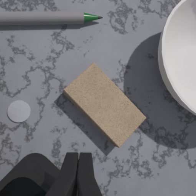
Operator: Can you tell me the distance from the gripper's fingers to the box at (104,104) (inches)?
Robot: 3.4 in
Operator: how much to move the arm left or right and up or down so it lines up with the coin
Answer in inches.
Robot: left: 3.0 in, then up: 0.2 in
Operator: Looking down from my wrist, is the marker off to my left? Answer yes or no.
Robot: yes
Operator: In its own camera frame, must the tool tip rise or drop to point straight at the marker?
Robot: up
